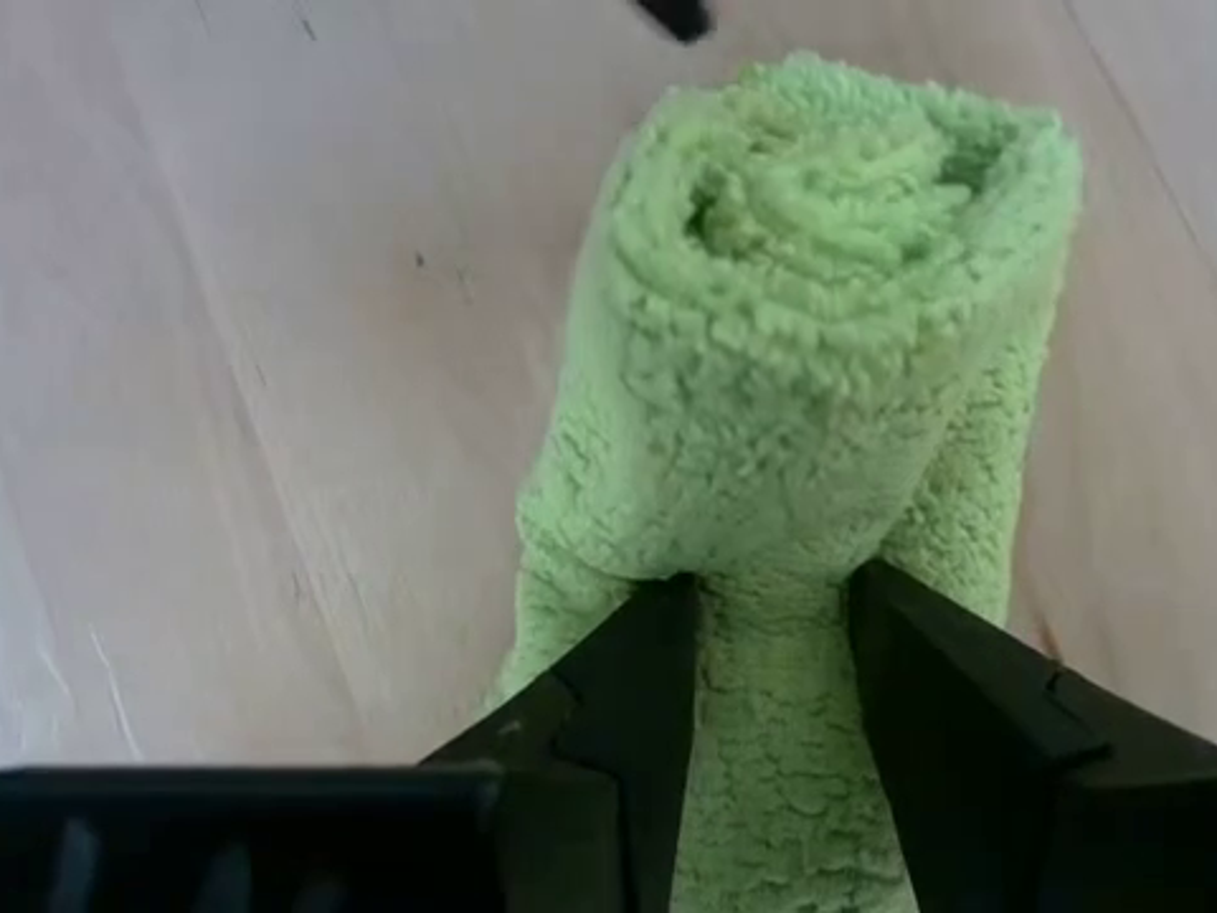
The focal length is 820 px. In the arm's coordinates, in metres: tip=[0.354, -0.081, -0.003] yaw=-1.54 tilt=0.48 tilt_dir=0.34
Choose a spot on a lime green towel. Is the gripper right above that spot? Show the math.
Lime green towel: at (804, 381)
Where the gripper would land: (760, 608)
Error right in the picture ≈ 0.007 m
Error up in the picture ≈ 0.024 m
Picture right, in the arm's axes = (cos(yaw), sin(yaw)) = (cos(-1.54), sin(-1.54)) = (0.031, -1.000)
Picture up, in the arm's axes = (-sin(yaw), cos(yaw)) = (1.000, 0.031)
Move = error right × picture right + error up × picture up = 0.007 × (0.031, -1.000) + 0.024 × (1.000, 0.031) = (0.024, -0.006) m
Target = tip + move = (0.354, -0.081) + (0.024, -0.006) = (0.378, -0.087) m
Distance to move = √(0.024² + (-0.006)²) = 0.025 m
Lined up (within 0.02 m)? 0.025 ≥ 0.02, so no
